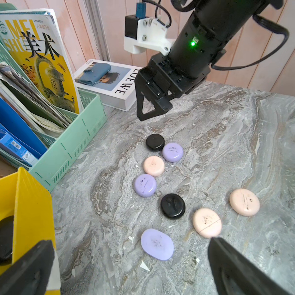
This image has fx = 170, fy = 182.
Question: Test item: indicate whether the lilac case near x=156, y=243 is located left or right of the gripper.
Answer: Right.

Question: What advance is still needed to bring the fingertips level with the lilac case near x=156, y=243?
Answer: 12.6 centimeters.

